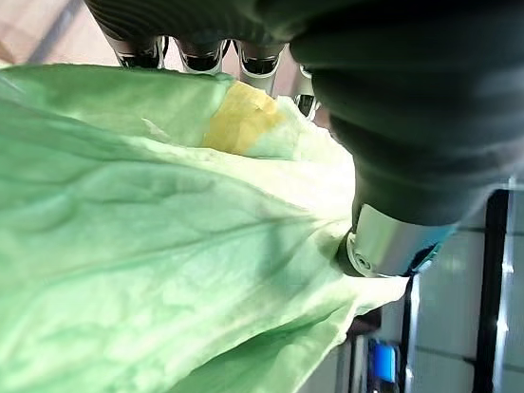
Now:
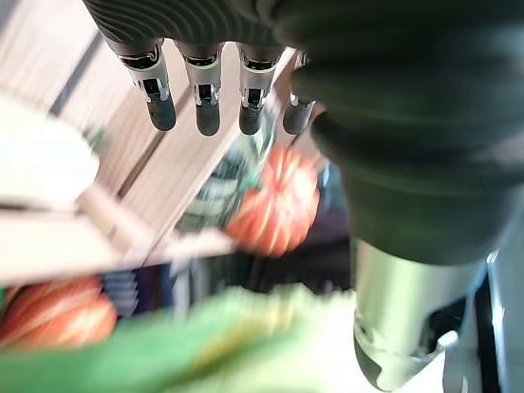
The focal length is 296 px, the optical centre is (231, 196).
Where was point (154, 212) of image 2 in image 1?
hidden
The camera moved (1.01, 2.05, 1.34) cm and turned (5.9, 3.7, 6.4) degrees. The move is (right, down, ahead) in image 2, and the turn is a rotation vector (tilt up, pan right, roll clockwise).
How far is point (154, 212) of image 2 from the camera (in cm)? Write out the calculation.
In image 1: hidden, so can't triangulate
Depth by eye: about 33.1 cm
